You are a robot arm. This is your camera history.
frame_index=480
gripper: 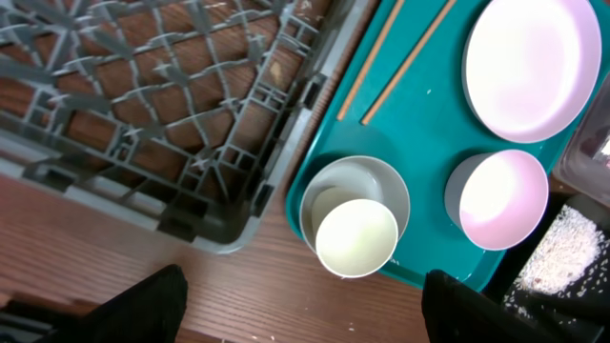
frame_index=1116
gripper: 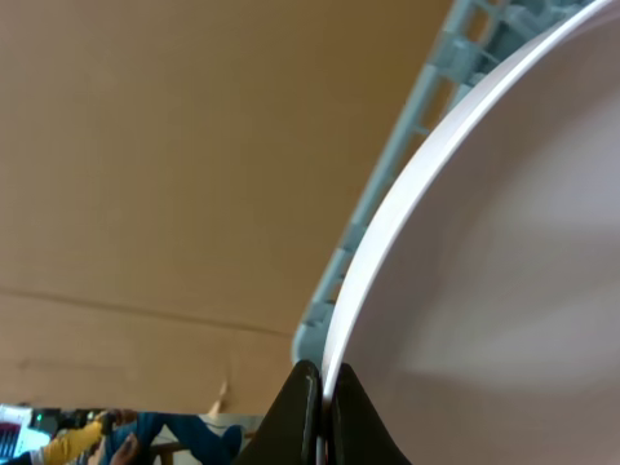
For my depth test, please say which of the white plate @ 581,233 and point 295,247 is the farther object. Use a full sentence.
Between point 295,247 and the white plate @ 581,233, the one that lies farther from the camera is point 295,247.

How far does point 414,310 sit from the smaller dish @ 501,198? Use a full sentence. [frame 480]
The smaller dish @ 501,198 and point 414,310 are 19 cm apart.

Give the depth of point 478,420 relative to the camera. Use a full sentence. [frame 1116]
Judging by eye, point 478,420 is 13 cm from the camera.

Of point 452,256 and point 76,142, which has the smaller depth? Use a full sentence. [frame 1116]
Measured from the camera, the closer of point 452,256 and point 76,142 is point 452,256.

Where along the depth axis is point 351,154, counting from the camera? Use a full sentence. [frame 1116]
Point 351,154 appears at a camera distance of 50 cm.

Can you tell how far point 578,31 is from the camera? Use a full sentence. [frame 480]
The distance between the lens and point 578,31 is 37 cm.

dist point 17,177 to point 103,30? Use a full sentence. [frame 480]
The direct distance between point 17,177 and point 103,30 works out to 15 cm.

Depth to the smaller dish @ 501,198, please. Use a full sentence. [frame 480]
Along the camera's viewing axis, the smaller dish @ 501,198 is 39 cm out.

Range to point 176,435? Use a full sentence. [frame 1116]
Point 176,435 lies at roughly 176 cm from the camera.

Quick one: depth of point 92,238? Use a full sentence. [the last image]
The distance between the lens and point 92,238 is 44 cm.

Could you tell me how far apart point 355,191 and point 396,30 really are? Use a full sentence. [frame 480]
The direct distance between point 355,191 and point 396,30 works out to 19 cm.

